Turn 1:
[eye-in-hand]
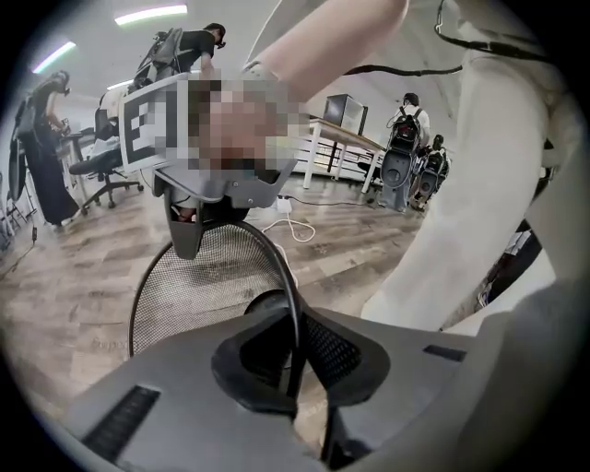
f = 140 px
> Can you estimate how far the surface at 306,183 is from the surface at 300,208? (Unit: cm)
around 68 cm
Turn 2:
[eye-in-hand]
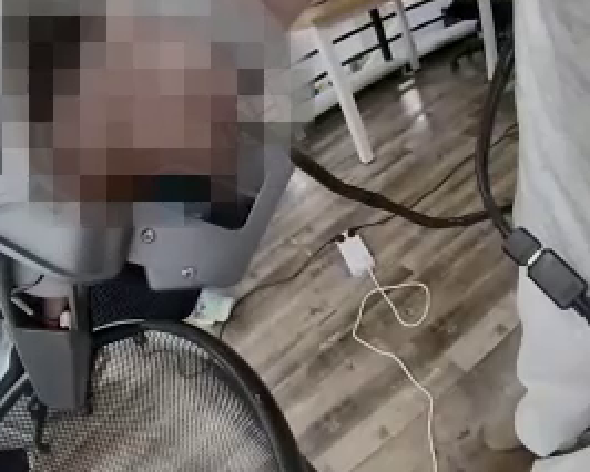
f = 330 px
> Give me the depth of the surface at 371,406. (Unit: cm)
around 88 cm
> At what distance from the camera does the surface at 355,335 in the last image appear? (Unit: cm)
around 109 cm
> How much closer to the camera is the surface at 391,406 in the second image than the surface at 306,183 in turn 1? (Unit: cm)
72 cm
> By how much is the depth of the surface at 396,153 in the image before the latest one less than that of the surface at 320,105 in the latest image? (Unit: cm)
119 cm
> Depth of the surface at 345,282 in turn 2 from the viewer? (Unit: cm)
around 128 cm
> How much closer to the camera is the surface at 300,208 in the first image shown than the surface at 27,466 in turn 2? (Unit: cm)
25 cm
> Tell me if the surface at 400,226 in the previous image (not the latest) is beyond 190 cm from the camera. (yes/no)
no
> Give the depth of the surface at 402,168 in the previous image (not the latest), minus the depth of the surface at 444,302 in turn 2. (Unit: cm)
30 cm
